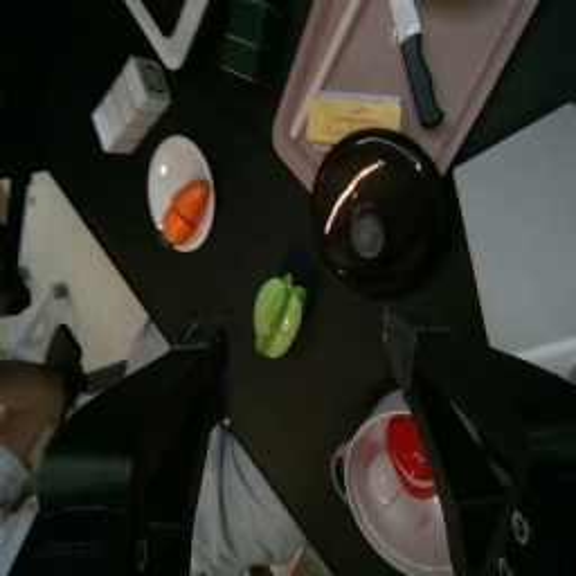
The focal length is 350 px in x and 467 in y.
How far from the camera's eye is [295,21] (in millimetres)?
321

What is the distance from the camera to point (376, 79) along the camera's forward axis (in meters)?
0.29

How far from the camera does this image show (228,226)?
1.338ft

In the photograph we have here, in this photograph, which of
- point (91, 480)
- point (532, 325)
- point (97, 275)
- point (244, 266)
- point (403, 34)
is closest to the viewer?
point (91, 480)

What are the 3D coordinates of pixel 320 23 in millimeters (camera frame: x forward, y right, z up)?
(303, 29, 172)

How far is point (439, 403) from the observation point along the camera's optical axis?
0.385ft

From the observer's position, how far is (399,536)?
33.9 cm

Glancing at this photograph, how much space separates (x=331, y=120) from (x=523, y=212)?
149 millimetres

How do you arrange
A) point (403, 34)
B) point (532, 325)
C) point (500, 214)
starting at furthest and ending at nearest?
point (403, 34), point (500, 214), point (532, 325)

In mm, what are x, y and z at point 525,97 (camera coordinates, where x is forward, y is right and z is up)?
(248, 169, 102)

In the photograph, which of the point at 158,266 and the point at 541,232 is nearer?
the point at 541,232

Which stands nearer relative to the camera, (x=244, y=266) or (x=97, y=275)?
(x=244, y=266)

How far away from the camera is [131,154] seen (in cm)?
47.2

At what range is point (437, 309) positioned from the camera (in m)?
0.30

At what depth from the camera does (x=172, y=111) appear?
0.42m

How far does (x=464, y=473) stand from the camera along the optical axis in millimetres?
104

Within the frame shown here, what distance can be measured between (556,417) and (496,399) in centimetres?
1.1

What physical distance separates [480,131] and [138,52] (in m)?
0.39

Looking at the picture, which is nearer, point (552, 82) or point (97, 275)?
point (552, 82)

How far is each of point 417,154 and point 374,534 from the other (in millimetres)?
263

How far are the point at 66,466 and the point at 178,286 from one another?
0.41 m

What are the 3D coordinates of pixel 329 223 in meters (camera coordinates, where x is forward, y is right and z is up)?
(0.302, 0.036, 0.042)

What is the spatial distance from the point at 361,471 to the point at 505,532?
273 millimetres
